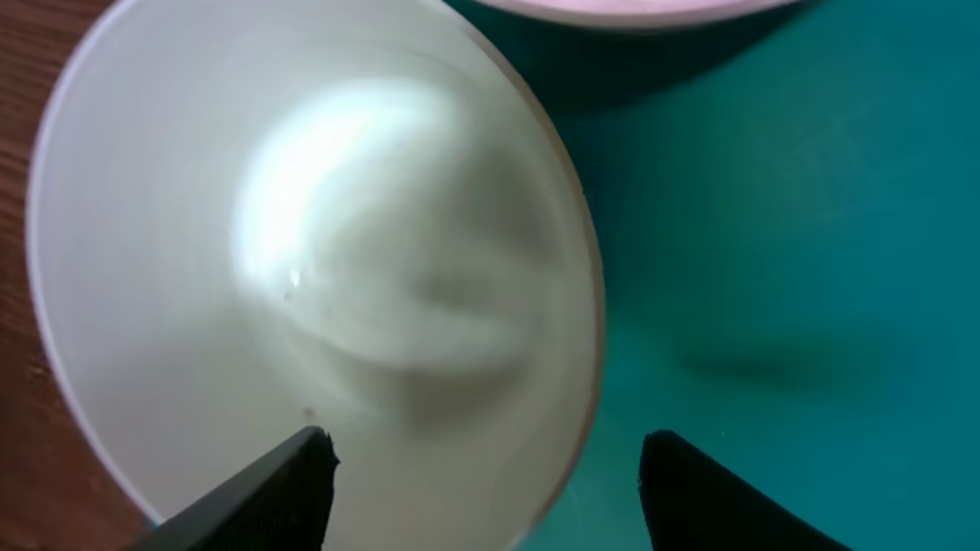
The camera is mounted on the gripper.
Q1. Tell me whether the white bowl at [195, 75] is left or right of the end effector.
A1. Left.

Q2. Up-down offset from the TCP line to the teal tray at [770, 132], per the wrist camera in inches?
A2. 2.1 in up.

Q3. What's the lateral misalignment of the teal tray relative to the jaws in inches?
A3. 2.4 in to the right.

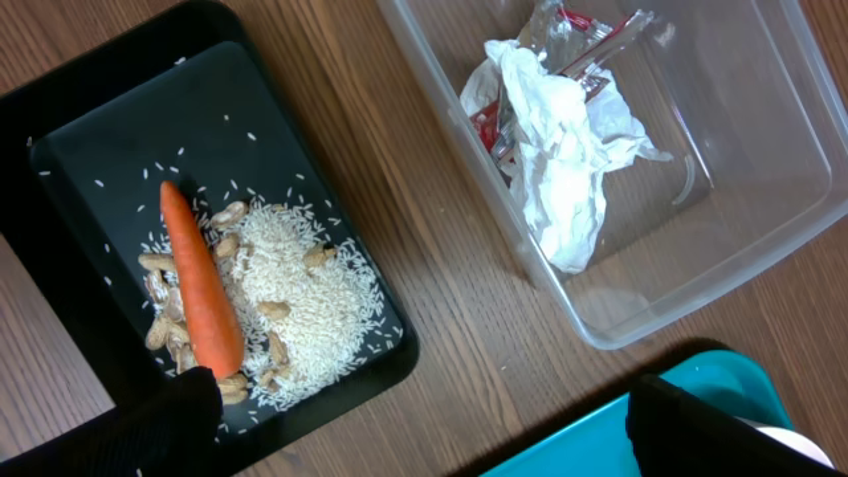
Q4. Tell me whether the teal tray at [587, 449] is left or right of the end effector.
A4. Right.

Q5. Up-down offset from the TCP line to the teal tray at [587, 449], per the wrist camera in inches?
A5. 8.6 in down.

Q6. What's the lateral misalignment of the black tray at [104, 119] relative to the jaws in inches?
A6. 8.6 in to the left.

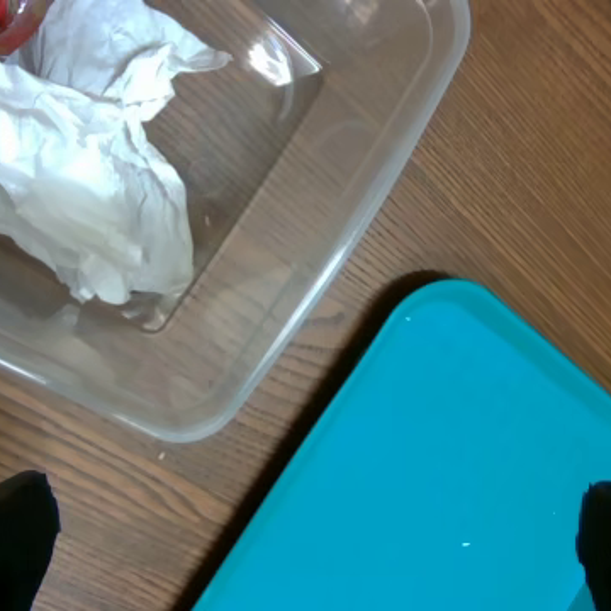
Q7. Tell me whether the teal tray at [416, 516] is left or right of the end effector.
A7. Right.

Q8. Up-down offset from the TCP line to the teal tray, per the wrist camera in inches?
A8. 7.8 in down.

